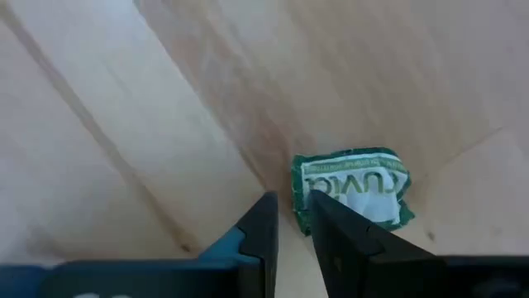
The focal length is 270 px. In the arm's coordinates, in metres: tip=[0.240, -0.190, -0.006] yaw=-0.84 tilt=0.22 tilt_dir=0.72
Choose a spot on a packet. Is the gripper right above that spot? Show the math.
Packet: pixel (351, 189)
Spot straight below the gripper: (291, 199)
Offset right in the picture ≈ 0.023 m
Offset up in the picture ≈ 0.005 m
Picture right, in the arm's axes = (cos(yaw), sin(yaw)) = (cos(-0.84), sin(-0.84)) = (0.667, -0.745)
Picture up, in the arm's axes = (-sin(yaw), cos(yaw)) = (0.745, 0.667)
Move = offset right · picture right + offset up · picture up = 0.023 · (0.667, -0.745) + 0.005 · (0.745, 0.667) = (0.019, -0.014) m
New position = tip + move = (0.240, -0.190) + (0.019, -0.014) = (0.259, -0.204) m
Distance to move = √(0.019² + (-0.014)²) = 0.024 m
Lined up (within 0.02 m)? 0.024 ≥ 0.02, so no
